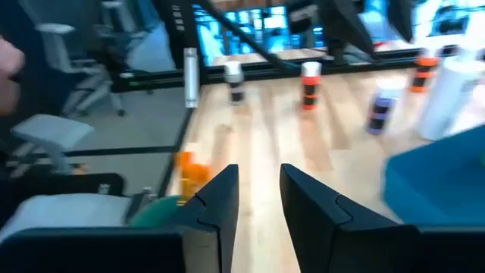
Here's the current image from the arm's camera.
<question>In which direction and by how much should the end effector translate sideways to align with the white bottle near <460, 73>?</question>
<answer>30.2 centimetres to the right</answer>
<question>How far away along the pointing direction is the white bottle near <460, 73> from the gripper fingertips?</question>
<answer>26.1 centimetres</answer>
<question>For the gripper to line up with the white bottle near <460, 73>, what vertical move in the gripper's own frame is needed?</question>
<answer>1.5 centimetres up</answer>
